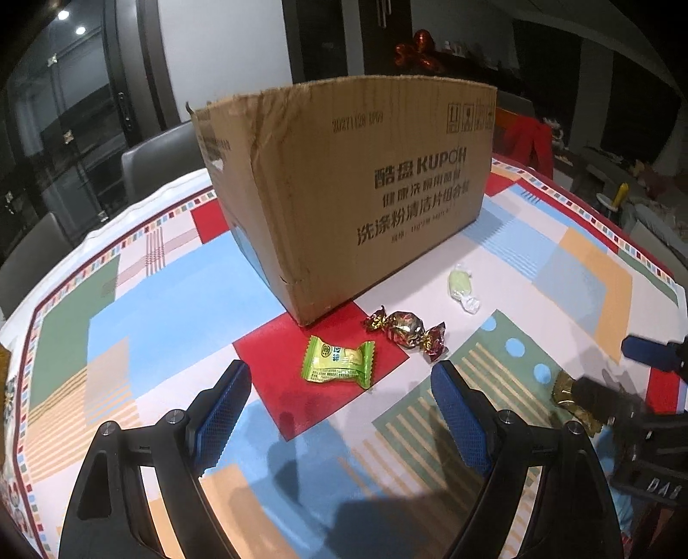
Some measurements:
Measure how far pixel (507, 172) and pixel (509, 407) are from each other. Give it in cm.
40.8 centimeters or so.

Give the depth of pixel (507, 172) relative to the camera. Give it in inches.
I'd estimate 14.3 inches.

